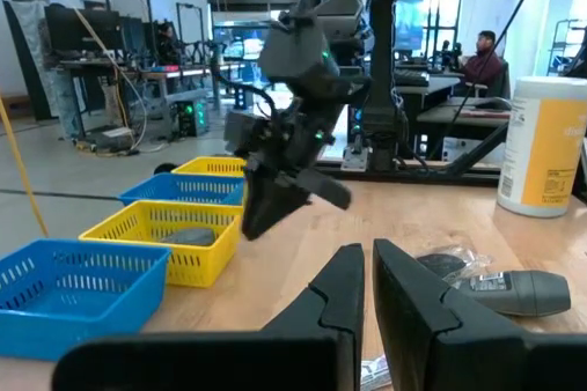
Q1. Test item: indicate whether the blue bin near (70, 292) is located left or right of the gripper.
A1. left

Q2. From the camera's perspective on the wrist, up or down to point at the blue bin near (70, 292)?
A2. down

Q3. If the gripper moves 10 cm in the direction it points, is it still short of the blue bin near (70, 292), or not?
A3. yes

